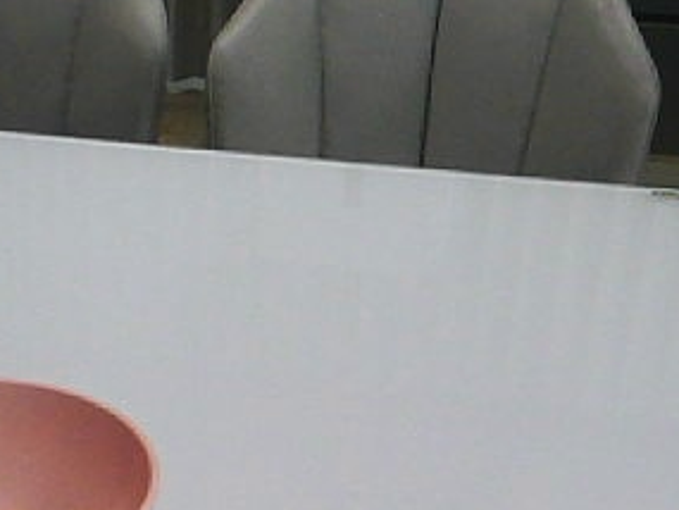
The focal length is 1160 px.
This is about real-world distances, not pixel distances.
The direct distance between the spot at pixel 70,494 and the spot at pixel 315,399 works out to 6 inches.
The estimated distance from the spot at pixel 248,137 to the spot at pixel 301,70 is 4 inches.
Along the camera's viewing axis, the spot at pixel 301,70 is 51 inches out.
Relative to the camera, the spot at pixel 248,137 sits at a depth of 50 inches.
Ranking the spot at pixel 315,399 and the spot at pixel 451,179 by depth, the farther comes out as the spot at pixel 451,179.
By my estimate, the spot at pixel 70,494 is 16 inches from the camera.
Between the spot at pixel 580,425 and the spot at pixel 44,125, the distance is 38 inches.
